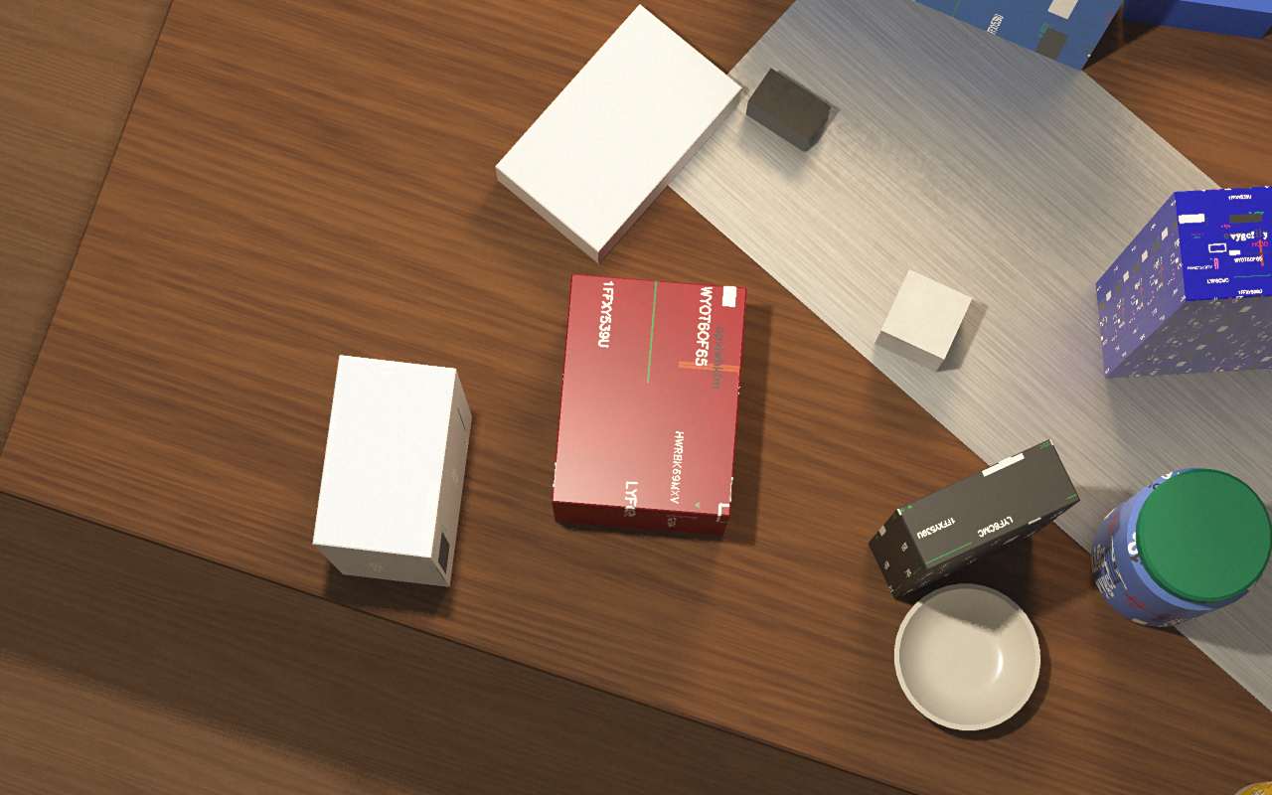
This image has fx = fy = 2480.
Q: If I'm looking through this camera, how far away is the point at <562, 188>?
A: 1.49 m
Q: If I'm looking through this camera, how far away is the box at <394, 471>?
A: 1.34 m
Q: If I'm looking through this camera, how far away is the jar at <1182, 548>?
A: 1.36 m
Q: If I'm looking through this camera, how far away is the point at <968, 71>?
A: 1.54 m
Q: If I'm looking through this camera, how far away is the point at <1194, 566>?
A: 1.35 m
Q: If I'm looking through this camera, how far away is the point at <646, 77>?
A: 1.50 m
